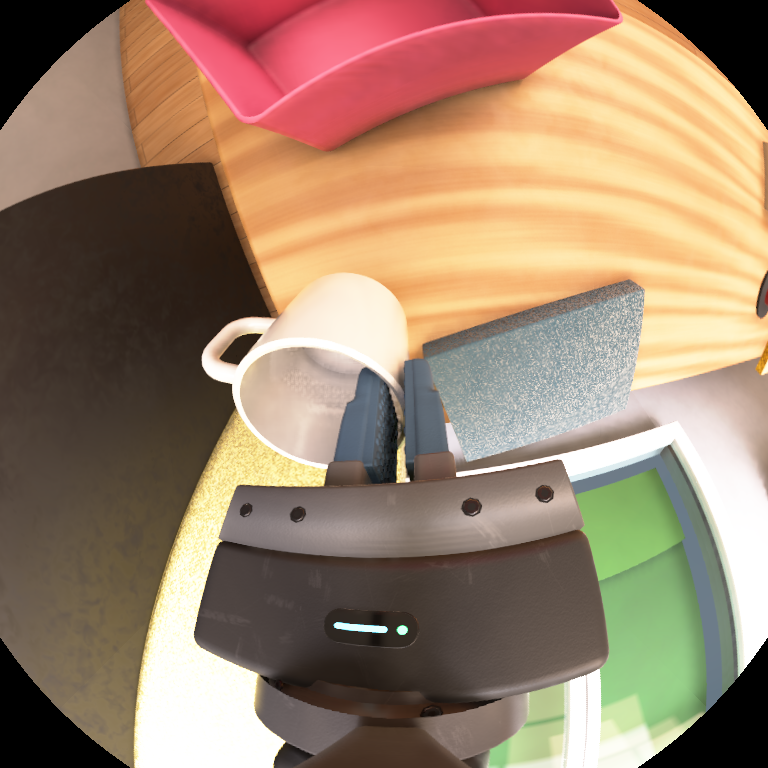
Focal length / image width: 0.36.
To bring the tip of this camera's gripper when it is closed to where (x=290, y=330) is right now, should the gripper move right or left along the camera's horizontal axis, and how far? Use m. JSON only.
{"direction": "left", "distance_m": 0.046}

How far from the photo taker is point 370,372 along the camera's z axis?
115 millimetres

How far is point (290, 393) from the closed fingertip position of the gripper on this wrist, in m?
0.084

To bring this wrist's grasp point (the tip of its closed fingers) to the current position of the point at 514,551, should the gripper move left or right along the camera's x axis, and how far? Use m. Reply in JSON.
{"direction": "right", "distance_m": 0.019}

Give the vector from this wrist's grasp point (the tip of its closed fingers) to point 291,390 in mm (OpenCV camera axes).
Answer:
(-70, 0, 48)

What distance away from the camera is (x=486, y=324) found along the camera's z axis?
271 millimetres

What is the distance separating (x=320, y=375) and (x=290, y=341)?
0.108 meters

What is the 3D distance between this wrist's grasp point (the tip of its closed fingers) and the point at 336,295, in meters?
0.059

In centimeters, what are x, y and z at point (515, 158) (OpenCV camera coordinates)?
(11.4, -19.5, 16.5)

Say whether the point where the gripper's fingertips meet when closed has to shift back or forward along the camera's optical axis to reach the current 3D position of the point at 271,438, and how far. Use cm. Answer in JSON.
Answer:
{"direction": "forward", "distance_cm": 1.8}

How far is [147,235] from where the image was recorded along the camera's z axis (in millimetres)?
442

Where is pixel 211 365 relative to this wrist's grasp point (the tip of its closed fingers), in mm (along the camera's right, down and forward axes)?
(-101, -14, -1)

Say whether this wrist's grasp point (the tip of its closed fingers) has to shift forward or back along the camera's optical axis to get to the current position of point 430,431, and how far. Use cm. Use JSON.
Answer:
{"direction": "back", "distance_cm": 4.7}

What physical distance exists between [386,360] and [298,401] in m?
0.091

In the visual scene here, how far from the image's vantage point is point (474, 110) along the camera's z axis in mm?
140

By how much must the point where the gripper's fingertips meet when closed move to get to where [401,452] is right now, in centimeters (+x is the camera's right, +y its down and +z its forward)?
(2.8, 13.8, 43.2)

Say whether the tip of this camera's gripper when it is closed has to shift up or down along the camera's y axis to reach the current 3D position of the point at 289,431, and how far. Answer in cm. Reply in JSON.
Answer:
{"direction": "down", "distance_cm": 2.5}

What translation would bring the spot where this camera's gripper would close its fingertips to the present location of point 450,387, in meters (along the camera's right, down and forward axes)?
(0.064, -0.001, 0.165)

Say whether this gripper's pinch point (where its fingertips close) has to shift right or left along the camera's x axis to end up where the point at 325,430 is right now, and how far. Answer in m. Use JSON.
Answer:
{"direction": "left", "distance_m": 0.046}

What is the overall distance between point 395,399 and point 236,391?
0.292ft
